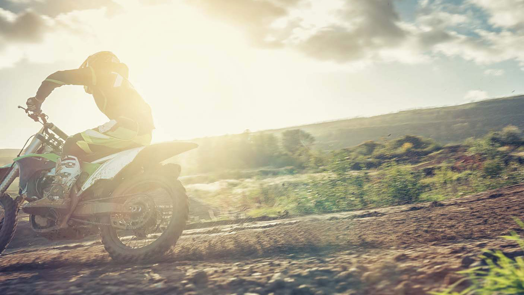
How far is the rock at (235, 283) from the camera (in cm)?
225.6
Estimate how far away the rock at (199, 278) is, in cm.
243.0
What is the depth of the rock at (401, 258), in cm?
230.3
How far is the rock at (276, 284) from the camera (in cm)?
212.5
